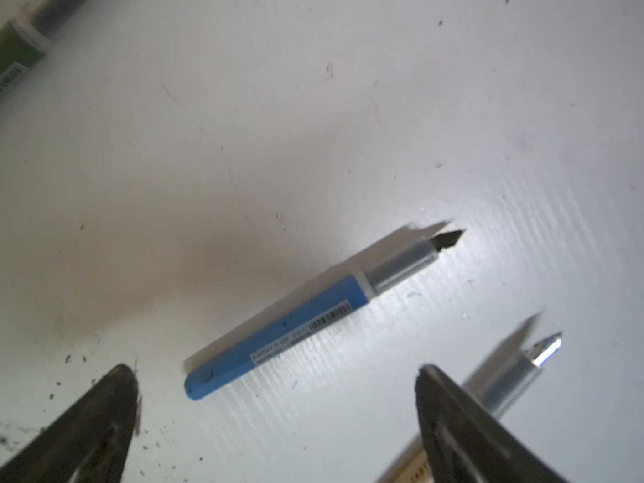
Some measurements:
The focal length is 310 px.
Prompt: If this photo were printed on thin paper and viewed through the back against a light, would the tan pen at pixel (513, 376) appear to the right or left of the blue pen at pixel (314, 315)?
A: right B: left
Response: B

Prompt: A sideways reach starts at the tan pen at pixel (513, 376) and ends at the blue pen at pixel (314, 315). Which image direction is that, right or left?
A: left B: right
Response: A

